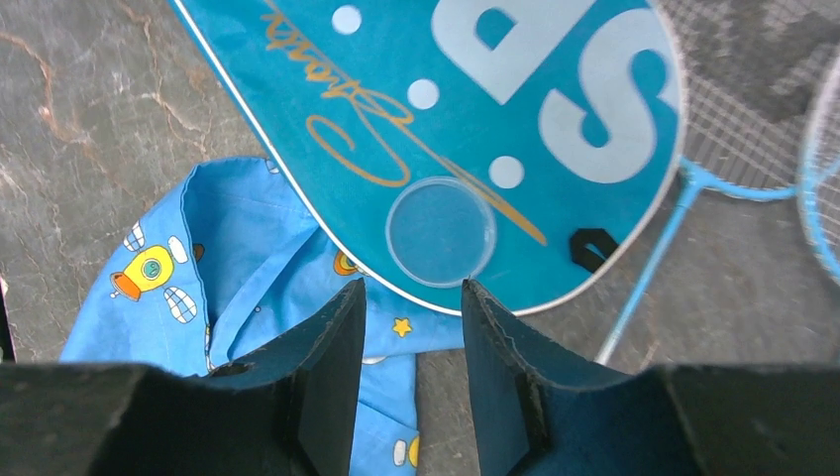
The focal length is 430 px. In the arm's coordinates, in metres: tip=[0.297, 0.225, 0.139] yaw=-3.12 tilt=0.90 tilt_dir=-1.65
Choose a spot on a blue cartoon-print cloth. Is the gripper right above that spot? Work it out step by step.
Blue cartoon-print cloth: pixel (226, 267)
Going straight down, the gripper lands at: (393, 268)
Offset right in the image ≈ -0.099 m
Offset up in the image ≈ 0.001 m
Image right, in the arm's axes = (cos(yaw), sin(yaw)) = (cos(-3.12), sin(-3.12)) = (-1.000, -0.022)
Image up, in the arm's axes = (-sin(yaw), cos(yaw)) = (0.022, -1.000)
Move = offset right × image right + offset up × image up = -0.099 × (-1.000, -0.022) + 0.001 × (0.022, -1.000) = (0.099, 0.001) m
New position = tip + move = (0.297, 0.225) + (0.099, 0.001) = (0.396, 0.226) m
Distance to move = √(0.099² + 0.001²) = 0.099 m
Lined up (within 0.02 m)? 0.099 ≥ 0.02, so no
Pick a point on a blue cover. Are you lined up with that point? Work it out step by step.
Blue cover: pixel (508, 94)
Going straight down, the gripper lands at: (393, 268)
Offset right in the image ≈ 0.073 m
Offset up in the image ≈ 0.108 m
Image right, in the arm's axes = (cos(yaw), sin(yaw)) = (cos(-3.12), sin(-3.12)) = (-1.000, -0.022)
Image up, in the arm's axes = (-sin(yaw), cos(yaw)) = (0.022, -1.000)
Move = offset right × image right + offset up × image up = 0.073 × (-1.000, -0.022) + 0.108 × (0.022, -1.000) = (-0.071, -0.110) m
New position = tip + move = (0.297, 0.225) + (-0.071, -0.110) = (0.226, 0.115) m
Distance to move = √((-0.071)² + (-0.110)²) = 0.131 m
Lined up (within 0.02 m)? 0.131 ≥ 0.02, so no
